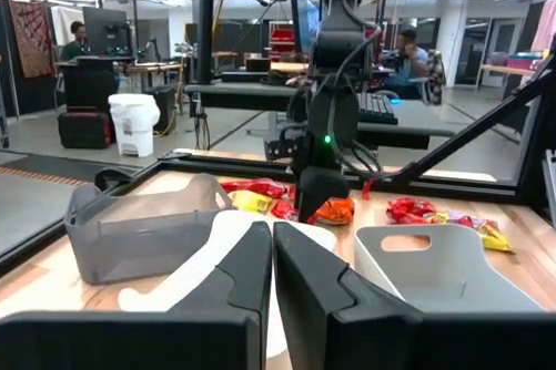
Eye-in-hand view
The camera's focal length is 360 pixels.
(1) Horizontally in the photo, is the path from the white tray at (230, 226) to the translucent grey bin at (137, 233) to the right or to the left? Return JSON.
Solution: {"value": "left"}
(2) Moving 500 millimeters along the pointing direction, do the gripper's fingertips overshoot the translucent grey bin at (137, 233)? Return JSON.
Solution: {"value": true}
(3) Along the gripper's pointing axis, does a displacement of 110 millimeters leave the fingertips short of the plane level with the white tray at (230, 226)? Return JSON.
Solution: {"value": true}
